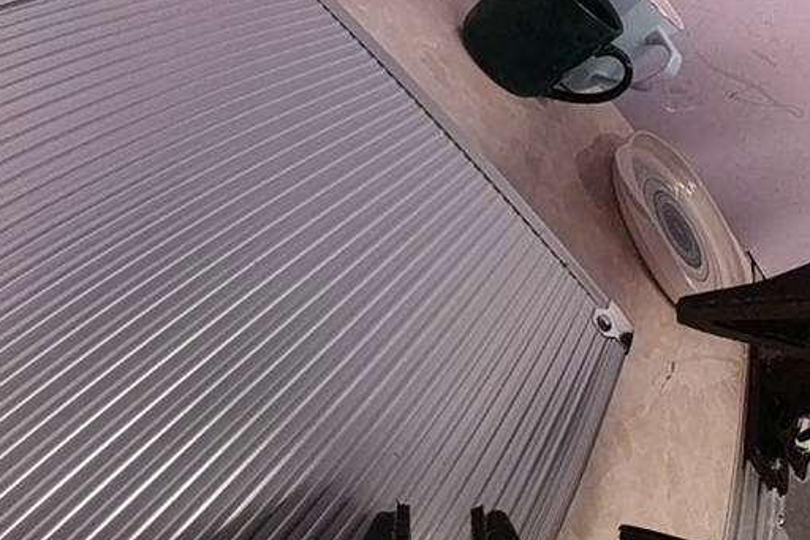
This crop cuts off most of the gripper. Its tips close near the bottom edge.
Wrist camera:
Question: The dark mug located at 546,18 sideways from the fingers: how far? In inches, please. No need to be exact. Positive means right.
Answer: 3

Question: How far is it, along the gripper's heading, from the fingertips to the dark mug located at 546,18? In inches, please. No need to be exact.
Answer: 12

